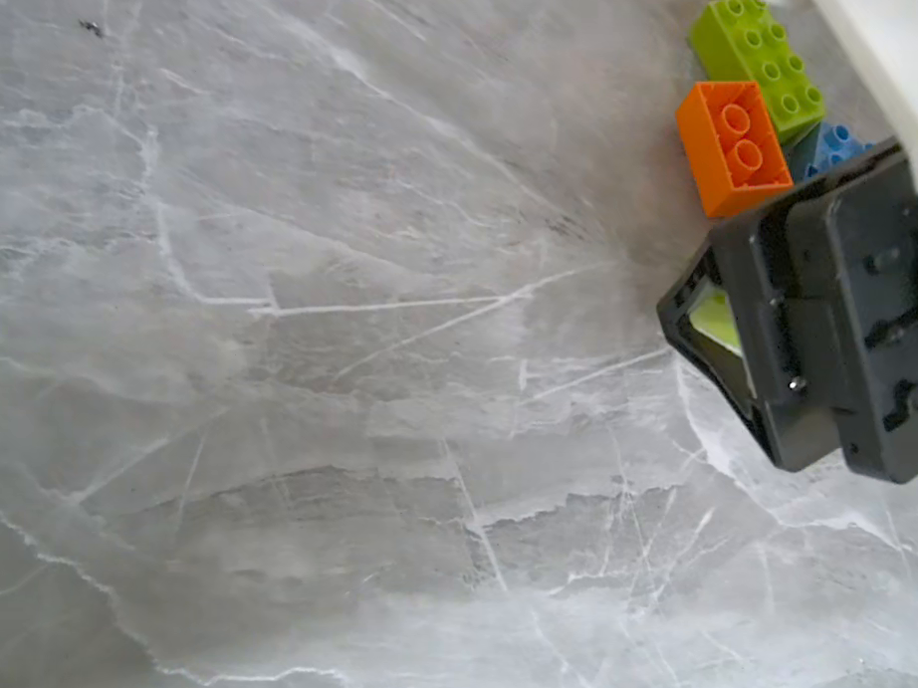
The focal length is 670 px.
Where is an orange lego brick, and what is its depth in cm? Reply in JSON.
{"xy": [739, 164], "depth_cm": 27.7}
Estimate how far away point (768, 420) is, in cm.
17.9
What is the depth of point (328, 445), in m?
0.214
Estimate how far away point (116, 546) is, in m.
0.188
